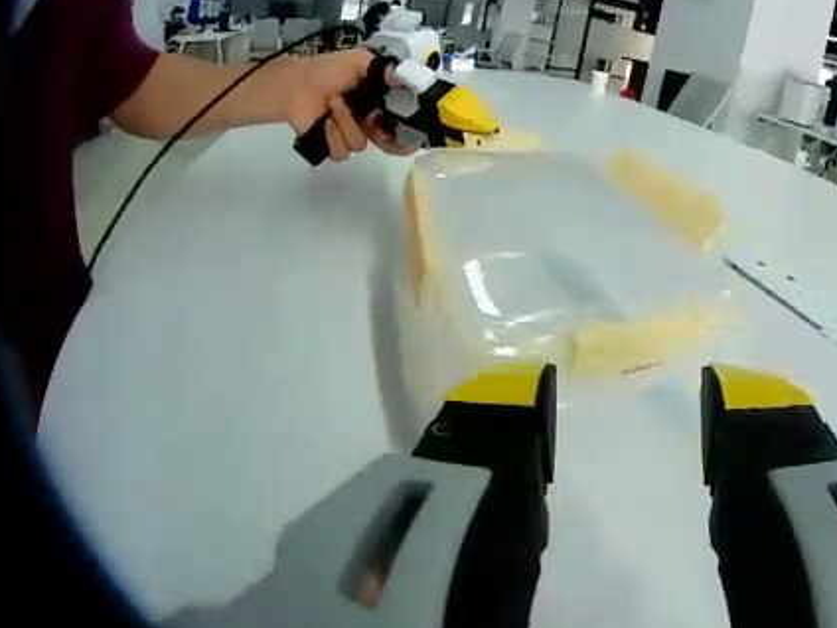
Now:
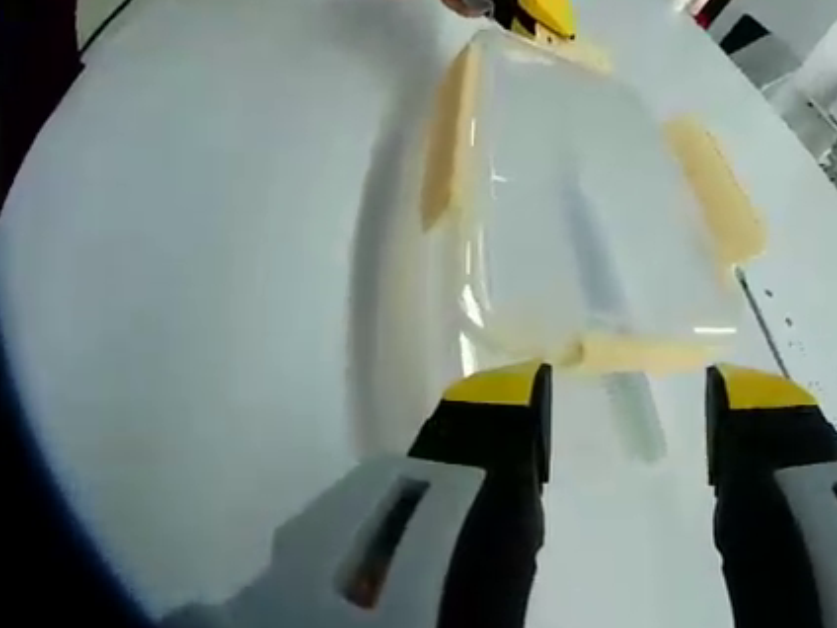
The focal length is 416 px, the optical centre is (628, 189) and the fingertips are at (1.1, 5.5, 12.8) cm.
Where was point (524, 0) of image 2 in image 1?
[445, 118]
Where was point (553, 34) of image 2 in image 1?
[480, 135]
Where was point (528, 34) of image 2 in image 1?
[459, 144]
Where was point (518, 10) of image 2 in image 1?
[444, 129]
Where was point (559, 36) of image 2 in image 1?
[485, 134]
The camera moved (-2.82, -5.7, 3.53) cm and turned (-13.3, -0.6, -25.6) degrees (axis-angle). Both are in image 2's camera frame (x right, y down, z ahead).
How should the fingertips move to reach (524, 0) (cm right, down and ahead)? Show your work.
Same point in image 1: (445, 118)
Lens distortion: large, but it has little effect on this depth
Corrected for the turn = (445, 118) rotated by (13.3, 0.6, 25.6) degrees = (509, -64)
Shift in y = -64 - 0 = -64 px
Pixels from centre = -64 - 189 = -253 px
Depth = (focal length * move down - pixels from centre * move ahead) / shift = (416 * (-5.7) - (-253) * 3.53) / (-64) = (-2371.2 - (-893.09)) / (-64) = -1478.11 / (-64) = 23.1 cm
Right of the camera ≈ -6.4 cm
Down from the camera ≈ -11.6 cm
From the fingertips = (right, down, depth) - fingertips = (-6.4, -11.6, 23.1) - (1.1, 5.5, 12.8) = (-7.5, -17.1, 10.3) cm
If I closed now, would that point be between the fingertips? no
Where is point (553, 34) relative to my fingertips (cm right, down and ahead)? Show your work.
Same point in image 1: (480, 135)
Lens distortion: small
Corrected for the turn = (480, 135) rotated by (13.3, 0.6, 25.6) degrees = (536, -29)
Shift in y = -29 - 34 = -63 px
Pixels from centre = -29 - 189 = -218 px
Depth = (focal length * move down - pixels from centre * move ahead) / shift = (416 * (-5.7) - (-218) * 3.53) / (-63) = (-2371.2 - (-769.54)) / (-63) = -1601.66 / (-63) = 25.4 cm
Right of the camera ≈ -4.9 cm
Down from the camera ≈ -10.1 cm
From the fingertips = (right, down, depth) - fingertips = (-4.9, -10.1, 25.4) - (1.1, 5.5, 12.8) = (-6.0, -15.6, 12.6) cm
If I closed now, would that point be between the fingertips? no
